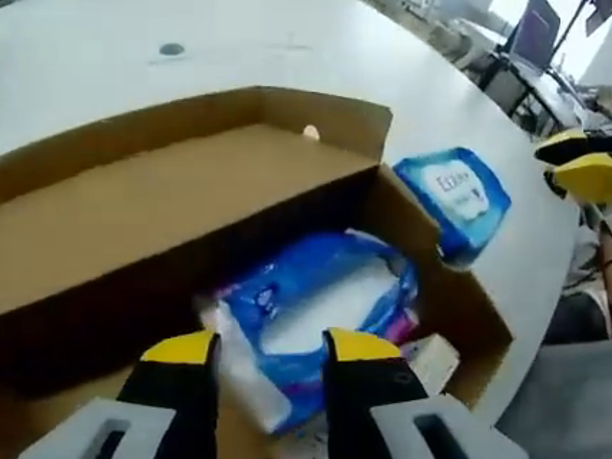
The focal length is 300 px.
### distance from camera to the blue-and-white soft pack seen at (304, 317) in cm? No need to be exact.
17

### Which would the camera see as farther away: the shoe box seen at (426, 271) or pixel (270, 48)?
pixel (270, 48)

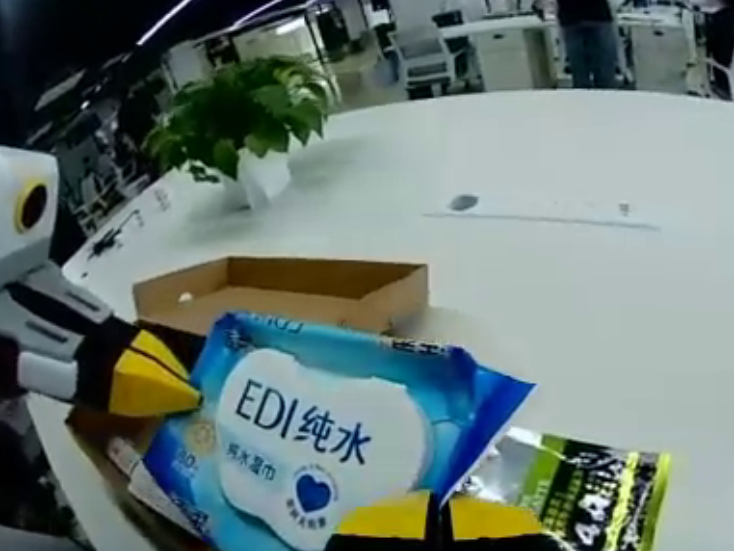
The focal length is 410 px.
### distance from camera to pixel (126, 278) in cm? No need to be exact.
84

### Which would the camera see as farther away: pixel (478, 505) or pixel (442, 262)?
pixel (442, 262)

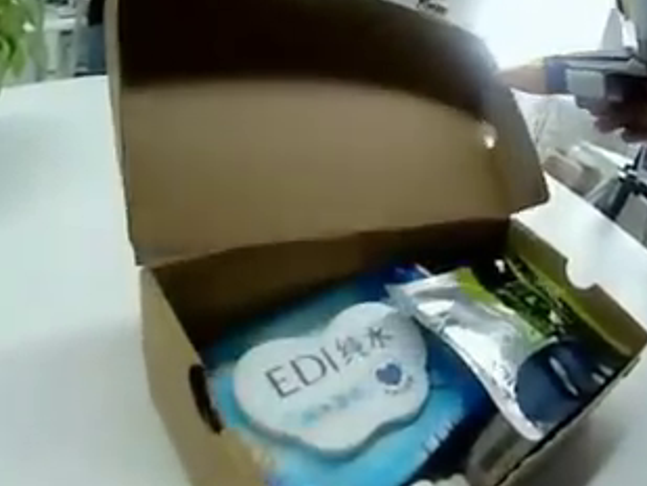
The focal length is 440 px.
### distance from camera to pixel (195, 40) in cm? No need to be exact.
22

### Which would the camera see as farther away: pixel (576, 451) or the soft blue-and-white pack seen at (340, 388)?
pixel (576, 451)

